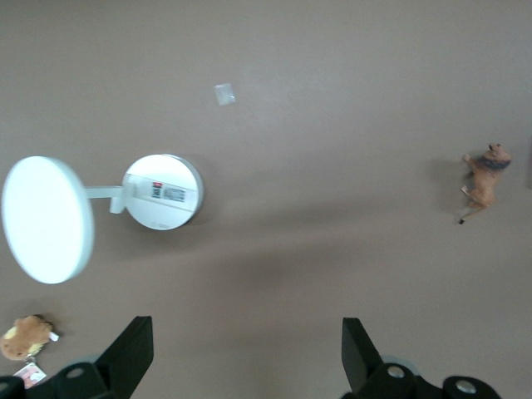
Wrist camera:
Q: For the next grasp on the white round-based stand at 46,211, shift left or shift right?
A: Left
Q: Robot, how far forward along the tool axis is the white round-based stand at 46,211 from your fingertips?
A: 0.13 m
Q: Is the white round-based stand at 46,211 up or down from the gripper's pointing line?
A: Up
